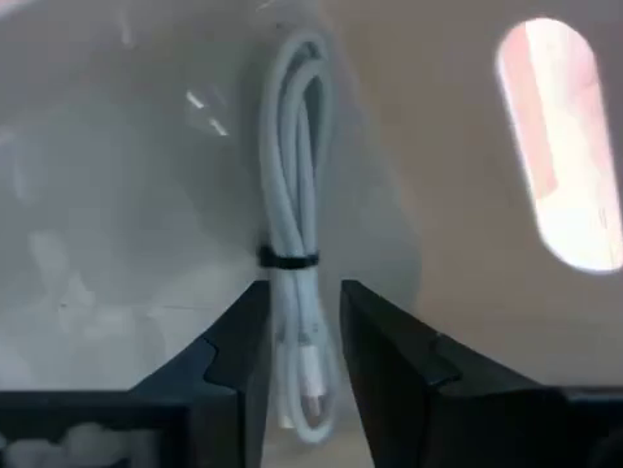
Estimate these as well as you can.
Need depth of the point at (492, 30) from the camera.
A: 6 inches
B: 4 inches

A: 6 inches

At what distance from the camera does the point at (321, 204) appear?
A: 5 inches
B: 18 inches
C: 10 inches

A: 5 inches

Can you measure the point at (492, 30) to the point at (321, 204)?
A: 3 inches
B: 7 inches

A: 3 inches

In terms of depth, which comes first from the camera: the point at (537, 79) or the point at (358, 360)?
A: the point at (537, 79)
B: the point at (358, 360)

B: the point at (358, 360)

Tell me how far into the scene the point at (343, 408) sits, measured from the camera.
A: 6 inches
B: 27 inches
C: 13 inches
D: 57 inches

A: 6 inches

